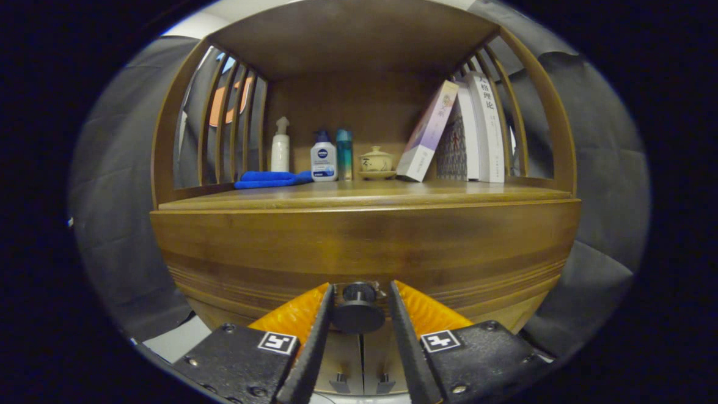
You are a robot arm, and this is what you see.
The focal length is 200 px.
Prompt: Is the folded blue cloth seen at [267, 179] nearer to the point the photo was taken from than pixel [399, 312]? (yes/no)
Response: No

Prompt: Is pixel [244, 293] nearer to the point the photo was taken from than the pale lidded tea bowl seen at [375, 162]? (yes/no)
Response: Yes

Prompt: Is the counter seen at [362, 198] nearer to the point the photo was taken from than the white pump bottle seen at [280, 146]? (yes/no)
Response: Yes

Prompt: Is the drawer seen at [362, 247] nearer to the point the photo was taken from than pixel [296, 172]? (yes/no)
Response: Yes

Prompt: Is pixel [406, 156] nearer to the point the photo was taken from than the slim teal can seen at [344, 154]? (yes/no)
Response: Yes

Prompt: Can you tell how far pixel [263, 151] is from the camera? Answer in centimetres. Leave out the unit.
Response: 46.8

